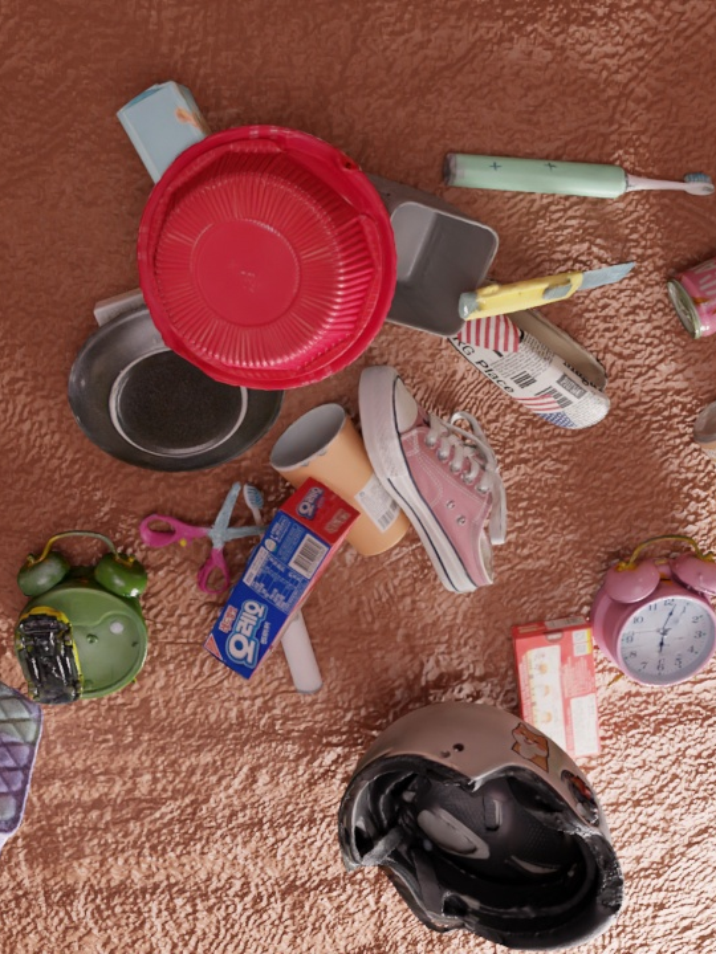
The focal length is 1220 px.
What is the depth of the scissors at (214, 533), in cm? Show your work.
Opposite edges: (263, 496), (196, 579)
True size across the view: about 9.5 cm
Size in the image = sqrt((263 - 196)^2 + (579 - 496)^2) = 107 px
Distance = focal length * true size / size in the image = 1220 * 9.5 / 107 = 108.3 cm
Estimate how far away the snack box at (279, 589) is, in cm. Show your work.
Opposite edges: (331, 490), (227, 665)
True size across the view: about 17.5 cm
Size in the image = sqrt((331 - 227)^2 + (665 - 490)^2) = 204 px
Distance = focal length * true size / size in the image = 1220 * 17.5 / 204 = 104.7 cm
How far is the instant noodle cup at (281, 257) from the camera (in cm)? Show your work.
Opposite edges: (266, 125), (266, 390)
True size across the view: about 18.7 cm
Size in the image = 390 - 125 = 265 px
Distance = focal length * true size / size in the image = 1220 * 18.7 / 265 = 86.1 cm
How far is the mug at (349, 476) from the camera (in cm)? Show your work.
Opposite edges: (292, 422), (405, 535)
True size across the view: about 13.8 cm
Size in the image = sqrt((405 - 292)^2 + (535 - 422)^2) = 160 px
Distance = focal length * true size / size in the image = 1220 * 13.8 / 160 = 105.2 cm
